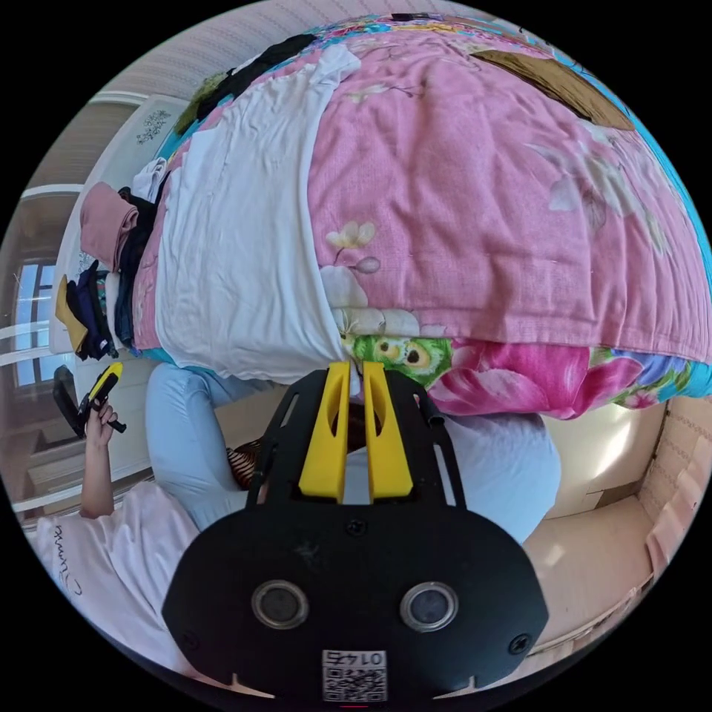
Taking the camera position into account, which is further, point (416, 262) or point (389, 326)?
point (389, 326)

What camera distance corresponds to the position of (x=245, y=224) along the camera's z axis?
0.195 metres

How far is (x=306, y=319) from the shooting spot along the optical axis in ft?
0.604

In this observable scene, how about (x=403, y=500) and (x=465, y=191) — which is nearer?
(x=403, y=500)

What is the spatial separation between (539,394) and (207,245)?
430 millimetres

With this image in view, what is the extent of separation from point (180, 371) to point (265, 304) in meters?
0.454

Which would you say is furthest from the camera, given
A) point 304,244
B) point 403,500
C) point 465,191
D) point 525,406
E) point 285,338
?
point 285,338

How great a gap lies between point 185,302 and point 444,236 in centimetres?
37.4

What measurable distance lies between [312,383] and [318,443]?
0.114ft

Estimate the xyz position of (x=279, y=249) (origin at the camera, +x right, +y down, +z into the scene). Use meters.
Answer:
(-0.071, -0.106, 0.172)

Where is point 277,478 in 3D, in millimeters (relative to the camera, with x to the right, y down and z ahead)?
(-26, 38, 60)

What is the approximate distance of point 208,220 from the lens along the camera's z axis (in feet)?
0.766

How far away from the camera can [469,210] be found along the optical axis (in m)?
0.110

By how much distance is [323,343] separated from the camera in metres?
0.188

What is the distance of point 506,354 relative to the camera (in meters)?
0.130

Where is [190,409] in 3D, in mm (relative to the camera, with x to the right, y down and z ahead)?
(-376, 108, 381)

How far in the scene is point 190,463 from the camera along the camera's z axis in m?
0.301

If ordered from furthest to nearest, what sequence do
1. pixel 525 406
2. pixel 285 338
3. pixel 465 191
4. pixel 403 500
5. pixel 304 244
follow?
pixel 285 338 > pixel 304 244 > pixel 525 406 > pixel 465 191 > pixel 403 500

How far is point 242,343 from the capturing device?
234 millimetres

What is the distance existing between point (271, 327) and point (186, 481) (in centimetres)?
34.1

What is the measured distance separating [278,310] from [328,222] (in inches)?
3.69

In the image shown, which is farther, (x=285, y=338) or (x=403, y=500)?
(x=285, y=338)

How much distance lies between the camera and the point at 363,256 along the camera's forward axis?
0.152 meters
